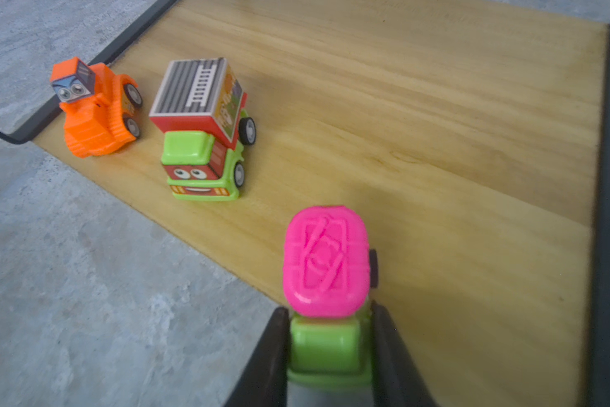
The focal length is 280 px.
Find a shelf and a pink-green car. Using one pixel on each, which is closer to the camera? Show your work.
Shelf: pixel (426, 89), depth ≈ 14.7 cm
Pink-green car: pixel (326, 262), depth ≈ 7.8 cm
Compare the depths: 7.8 < 14.7
Answer: pink-green car
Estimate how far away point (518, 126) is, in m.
0.131
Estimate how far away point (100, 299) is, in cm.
12.6
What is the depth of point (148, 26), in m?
0.198
